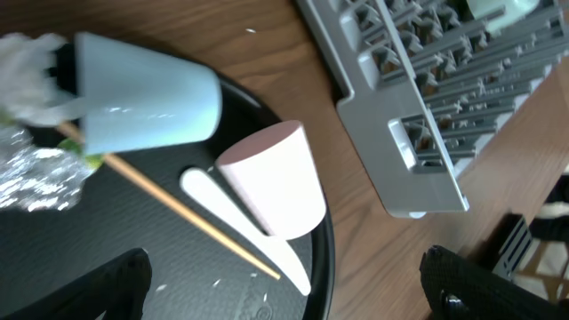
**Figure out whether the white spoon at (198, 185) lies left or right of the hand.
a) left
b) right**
a

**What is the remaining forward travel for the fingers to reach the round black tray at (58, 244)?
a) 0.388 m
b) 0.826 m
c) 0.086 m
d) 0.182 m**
c

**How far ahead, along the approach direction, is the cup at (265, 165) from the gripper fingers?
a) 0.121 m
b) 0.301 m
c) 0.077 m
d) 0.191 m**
a

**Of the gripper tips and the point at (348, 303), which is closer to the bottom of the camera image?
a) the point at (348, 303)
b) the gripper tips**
a

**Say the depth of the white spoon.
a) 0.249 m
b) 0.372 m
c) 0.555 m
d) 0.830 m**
a

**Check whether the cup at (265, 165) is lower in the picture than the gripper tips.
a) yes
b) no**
b

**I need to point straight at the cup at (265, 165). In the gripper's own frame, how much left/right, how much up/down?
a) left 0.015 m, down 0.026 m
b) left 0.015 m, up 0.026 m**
a

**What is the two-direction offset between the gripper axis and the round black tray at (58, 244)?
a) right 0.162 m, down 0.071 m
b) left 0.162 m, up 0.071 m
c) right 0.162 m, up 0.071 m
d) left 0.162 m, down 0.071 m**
d

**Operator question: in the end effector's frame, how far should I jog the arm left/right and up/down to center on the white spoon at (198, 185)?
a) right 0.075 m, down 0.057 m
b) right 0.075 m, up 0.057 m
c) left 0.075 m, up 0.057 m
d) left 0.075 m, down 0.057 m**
d

